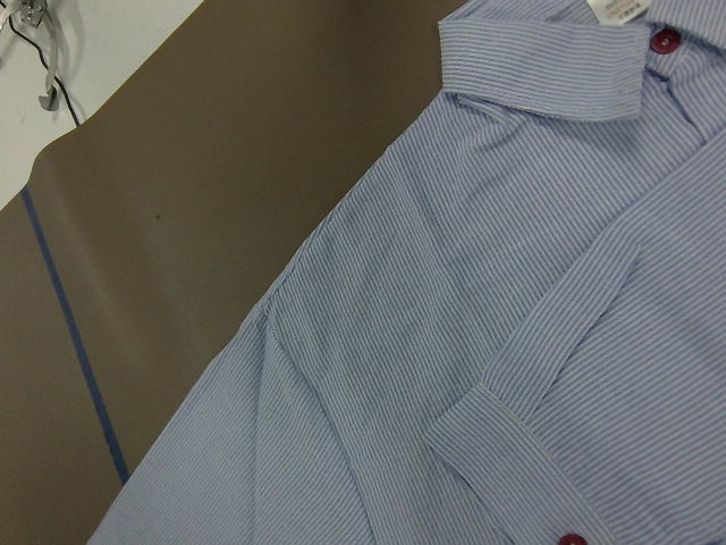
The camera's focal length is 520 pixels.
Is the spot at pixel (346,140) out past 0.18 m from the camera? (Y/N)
Y
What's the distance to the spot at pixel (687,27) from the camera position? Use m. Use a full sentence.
The spot at pixel (687,27) is at a depth of 0.243 m.
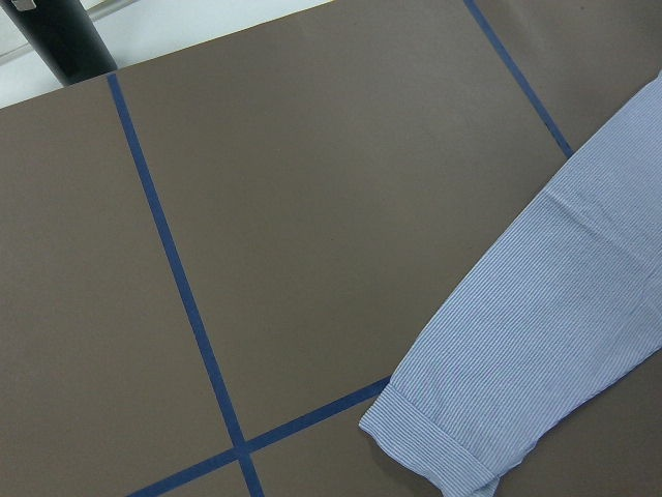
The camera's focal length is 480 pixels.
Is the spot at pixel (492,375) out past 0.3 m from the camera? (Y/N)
Y
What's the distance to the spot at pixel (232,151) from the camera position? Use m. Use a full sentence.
The spot at pixel (232,151) is at a depth of 0.479 m.
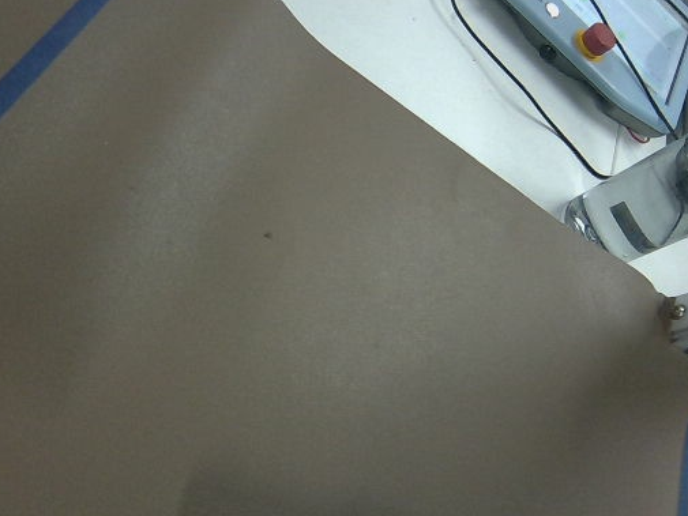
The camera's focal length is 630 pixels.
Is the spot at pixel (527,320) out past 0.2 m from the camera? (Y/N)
Y
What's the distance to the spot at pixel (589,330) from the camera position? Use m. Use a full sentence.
The spot at pixel (589,330) is at a depth of 0.367 m.
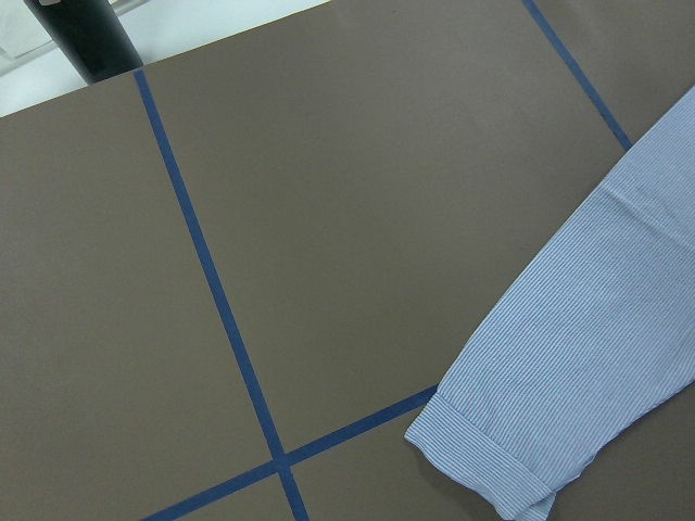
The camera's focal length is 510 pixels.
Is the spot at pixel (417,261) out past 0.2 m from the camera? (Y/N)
Y
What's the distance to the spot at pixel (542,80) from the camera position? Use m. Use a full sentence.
The spot at pixel (542,80) is at a depth of 0.498 m.
